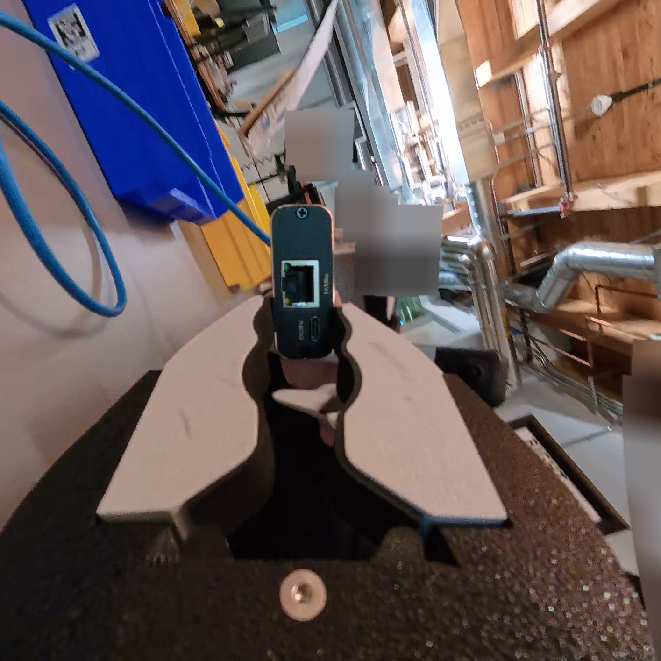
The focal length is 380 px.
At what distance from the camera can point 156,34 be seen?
31.7 cm

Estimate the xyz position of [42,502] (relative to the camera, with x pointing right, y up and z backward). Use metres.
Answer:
(-0.049, -0.029, -0.060)

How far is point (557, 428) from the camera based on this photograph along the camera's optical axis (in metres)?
3.557

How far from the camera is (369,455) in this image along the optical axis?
7.3 cm

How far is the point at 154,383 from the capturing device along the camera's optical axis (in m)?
0.086

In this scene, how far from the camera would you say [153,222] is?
0.432 meters

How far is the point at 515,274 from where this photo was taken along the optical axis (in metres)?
3.994

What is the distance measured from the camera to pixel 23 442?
0.154m

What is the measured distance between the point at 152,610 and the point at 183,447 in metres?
0.029

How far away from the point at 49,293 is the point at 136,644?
0.225 metres

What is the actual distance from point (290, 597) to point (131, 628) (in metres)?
0.020

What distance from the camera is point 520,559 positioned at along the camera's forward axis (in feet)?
0.190

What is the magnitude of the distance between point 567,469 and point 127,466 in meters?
0.839

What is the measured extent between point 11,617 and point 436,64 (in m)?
4.236

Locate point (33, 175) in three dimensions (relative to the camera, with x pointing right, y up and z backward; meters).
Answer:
(-0.195, 0.101, -0.236)

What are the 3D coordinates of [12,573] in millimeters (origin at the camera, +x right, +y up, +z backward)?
(-46, -35, -51)

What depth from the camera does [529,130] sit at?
12.589 ft

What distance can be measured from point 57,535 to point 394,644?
52 millimetres
